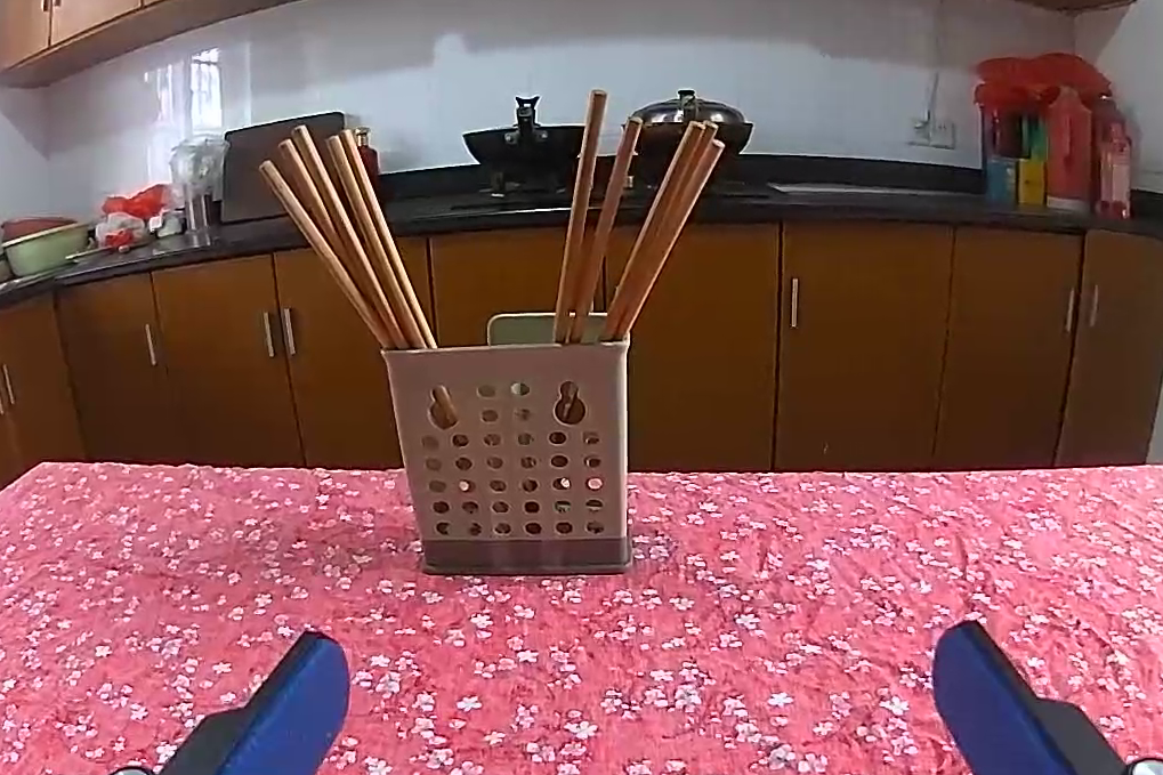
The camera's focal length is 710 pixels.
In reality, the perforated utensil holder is 126mm wide.
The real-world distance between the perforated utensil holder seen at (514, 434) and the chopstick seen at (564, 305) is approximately 78mm.
